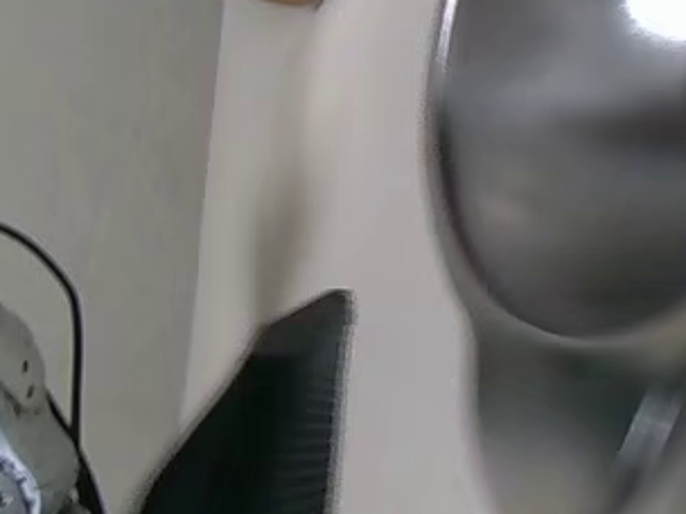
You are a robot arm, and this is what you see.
**How much farther away does the spot at pixel 7,506 sit than the spot at pixel 436,50? Use a full sentence.**
Measured from the camera, the spot at pixel 7,506 sits behind the spot at pixel 436,50 by 20.1 cm.

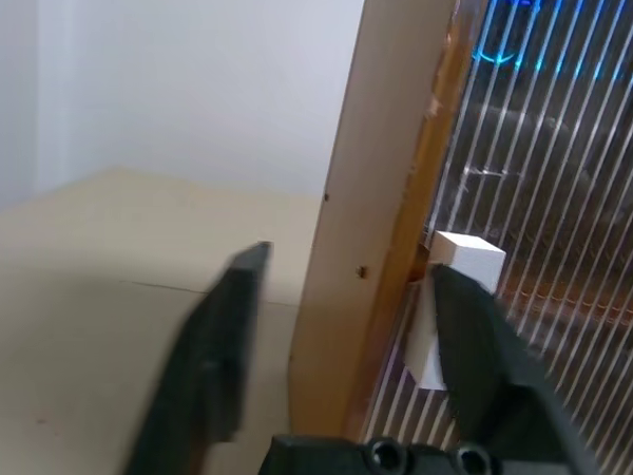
**How much farther away does the spot at pixel 631,390 sit than the spot at pixel 474,266? Use a full sentence.**
Measured from the camera, the spot at pixel 631,390 sits behind the spot at pixel 474,266 by 4.5 cm.

